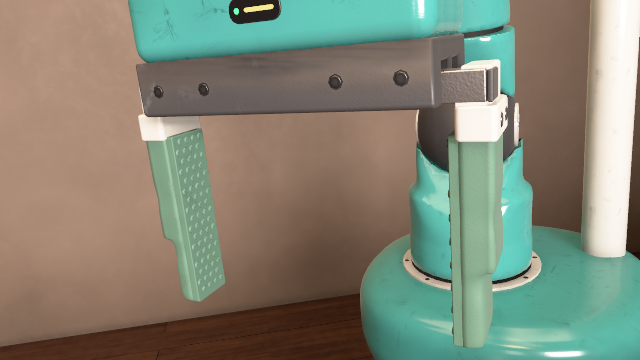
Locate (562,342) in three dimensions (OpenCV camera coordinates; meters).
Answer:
(0.239, 0.160, 0.506)

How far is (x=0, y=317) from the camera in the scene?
218.7 centimetres

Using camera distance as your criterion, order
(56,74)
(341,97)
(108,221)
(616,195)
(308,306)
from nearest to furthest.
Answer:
(341,97), (616,195), (56,74), (108,221), (308,306)

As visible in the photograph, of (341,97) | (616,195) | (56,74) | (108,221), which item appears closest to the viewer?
(341,97)

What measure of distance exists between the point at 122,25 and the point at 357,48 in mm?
2059

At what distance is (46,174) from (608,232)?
6.714ft

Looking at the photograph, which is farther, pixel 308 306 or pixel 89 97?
pixel 308 306

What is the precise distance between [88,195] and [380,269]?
5.792ft

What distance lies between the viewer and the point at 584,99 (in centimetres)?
231.1

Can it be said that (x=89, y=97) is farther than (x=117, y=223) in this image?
No

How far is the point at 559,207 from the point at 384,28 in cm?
254.2

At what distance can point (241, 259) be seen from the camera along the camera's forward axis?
89.45 inches

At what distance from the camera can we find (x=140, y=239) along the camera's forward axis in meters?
2.189

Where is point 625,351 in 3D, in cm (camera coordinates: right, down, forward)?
(30.0, 16.9, 50.6)

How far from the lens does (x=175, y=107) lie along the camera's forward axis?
18.7 cm

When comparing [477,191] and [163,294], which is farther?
[163,294]

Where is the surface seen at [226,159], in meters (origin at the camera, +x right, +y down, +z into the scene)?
(-0.392, -0.086, 2.157)

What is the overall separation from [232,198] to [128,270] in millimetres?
547

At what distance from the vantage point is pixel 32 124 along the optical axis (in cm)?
202.0

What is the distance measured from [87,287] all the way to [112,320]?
0.185 m

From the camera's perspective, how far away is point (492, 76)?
147 mm

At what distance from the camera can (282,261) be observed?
7.548 feet

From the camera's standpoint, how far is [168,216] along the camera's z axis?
22.1 cm
